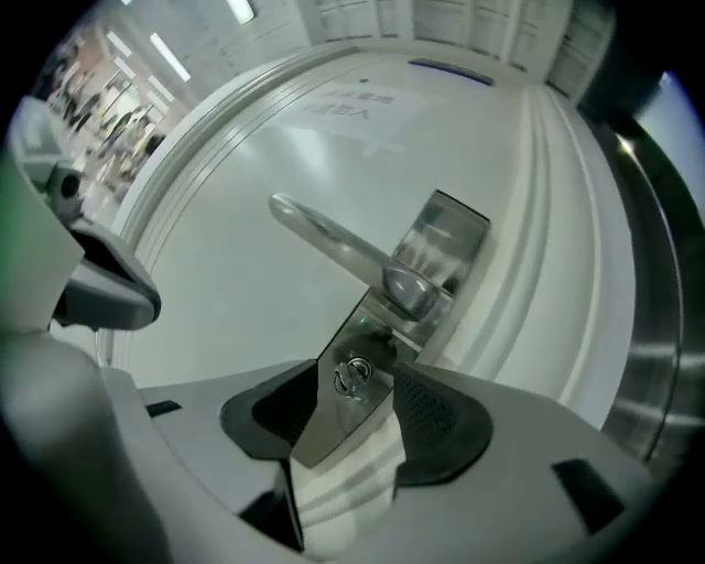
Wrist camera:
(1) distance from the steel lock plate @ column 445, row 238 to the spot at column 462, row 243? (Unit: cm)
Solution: About 1.7 cm.
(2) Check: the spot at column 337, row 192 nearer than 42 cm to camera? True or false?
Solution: True.
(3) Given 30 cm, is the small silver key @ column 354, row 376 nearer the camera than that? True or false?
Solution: True.
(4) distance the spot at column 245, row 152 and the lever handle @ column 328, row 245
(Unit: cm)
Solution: About 35.7 cm.
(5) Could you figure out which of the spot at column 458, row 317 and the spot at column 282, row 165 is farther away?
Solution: The spot at column 282, row 165.
